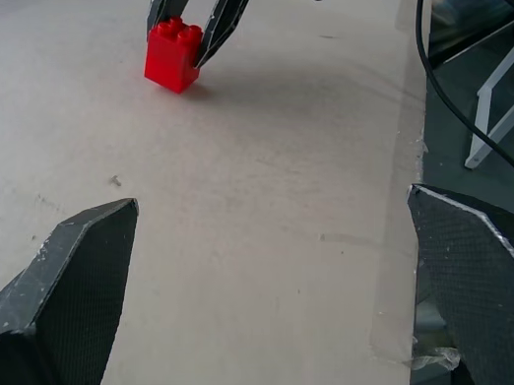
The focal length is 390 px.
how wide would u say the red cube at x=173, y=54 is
about 1.3 in
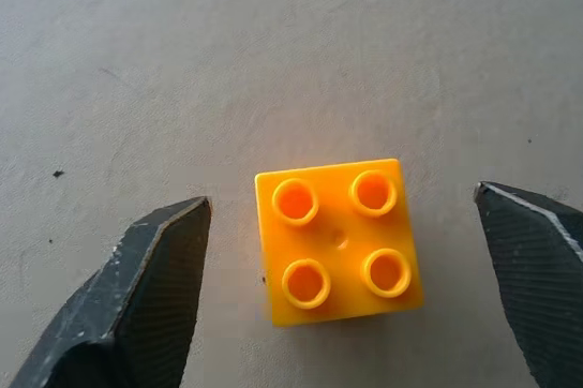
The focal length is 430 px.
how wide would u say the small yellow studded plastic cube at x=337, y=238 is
about 1.3 in
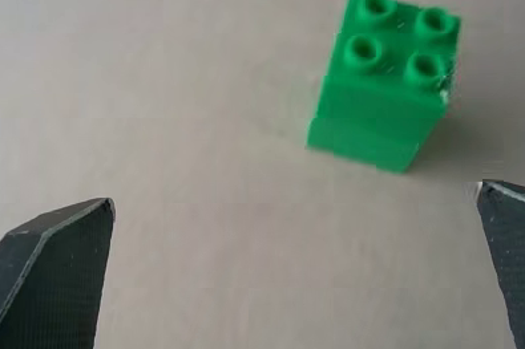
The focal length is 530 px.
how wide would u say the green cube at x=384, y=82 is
about 1.2 in
